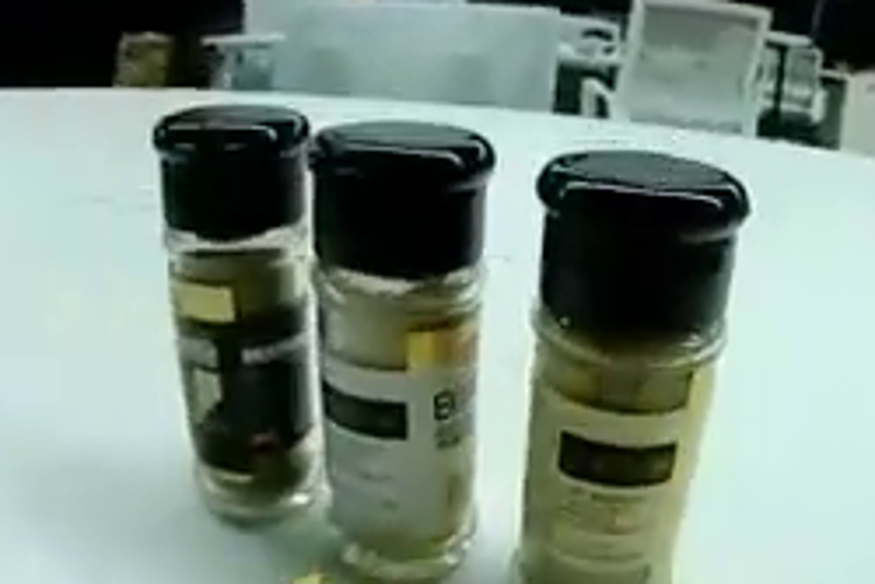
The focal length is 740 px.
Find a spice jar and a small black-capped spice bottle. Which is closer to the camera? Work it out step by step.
Spice jar: at (638, 236), depth ≈ 13.1 cm
Small black-capped spice bottle: at (236, 187), depth ≈ 16.1 cm
Compare the depths: 13.1 < 16.1
Closer to the camera: spice jar
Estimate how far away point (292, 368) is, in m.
0.182
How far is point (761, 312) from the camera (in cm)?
37.9
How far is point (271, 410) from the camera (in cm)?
18.0
